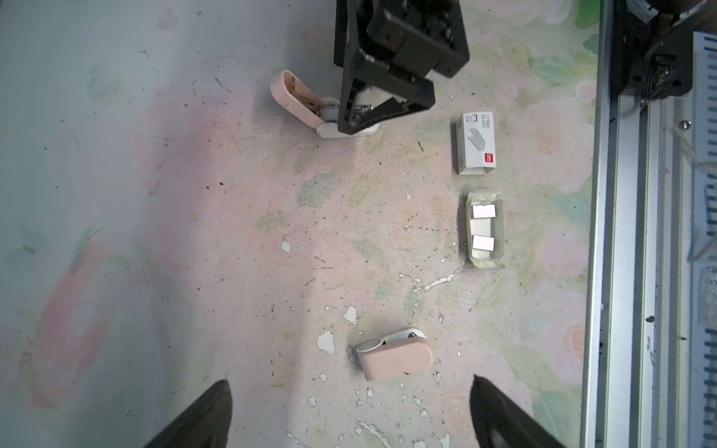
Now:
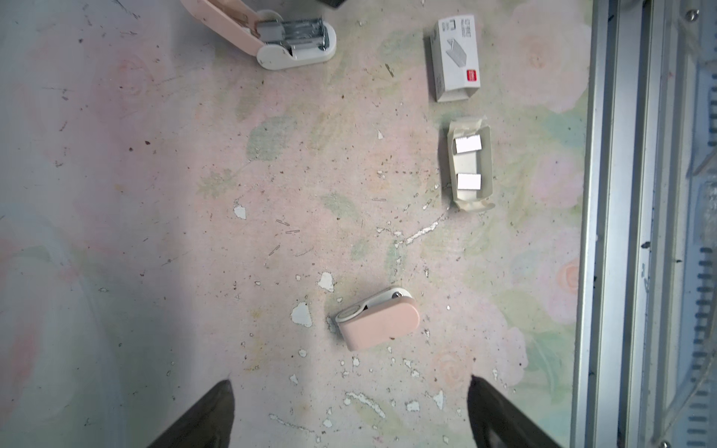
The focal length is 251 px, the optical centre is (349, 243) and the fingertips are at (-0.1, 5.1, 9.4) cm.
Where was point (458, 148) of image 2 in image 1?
[474, 213]
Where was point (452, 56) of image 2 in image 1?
[473, 141]
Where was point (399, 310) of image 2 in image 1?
[414, 348]
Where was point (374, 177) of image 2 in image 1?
[400, 230]
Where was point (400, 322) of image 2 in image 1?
[414, 359]
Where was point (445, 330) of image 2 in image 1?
[455, 374]
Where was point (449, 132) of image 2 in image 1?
[467, 200]
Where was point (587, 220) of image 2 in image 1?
[593, 289]
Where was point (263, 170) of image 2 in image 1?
[308, 215]
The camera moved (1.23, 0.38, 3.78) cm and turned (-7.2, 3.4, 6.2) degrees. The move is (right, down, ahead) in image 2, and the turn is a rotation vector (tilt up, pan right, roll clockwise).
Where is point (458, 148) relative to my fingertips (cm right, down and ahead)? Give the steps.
Same point in image 1: (474, 213)
Lens distortion: small, but non-square pixels can throw off triangulation
Depth ~ 21.7 cm
Right of the camera ~ 9.4 cm
Down from the camera ~ -7.7 cm
From the fingertips = (right, down, depth) - fingertips = (9.4, -7.7, 21.7) - (-0.1, 5.1, 9.4) = (9.5, -12.8, 12.3) cm
Between the fingers? no
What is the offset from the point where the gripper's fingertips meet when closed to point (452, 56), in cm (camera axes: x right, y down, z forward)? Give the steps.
Same point in image 1: (473, 141)
Lens distortion: small, but non-square pixels can throw off triangulation
Depth ~ 20.6 cm
Right of the camera ~ 8.4 cm
Down from the camera ~ -14.4 cm
From the fingertips = (right, down, depth) - fingertips = (8.4, -14.4, 20.6) - (-0.1, 5.1, 9.4) = (8.5, -19.5, 11.2) cm
Between the fingers? no
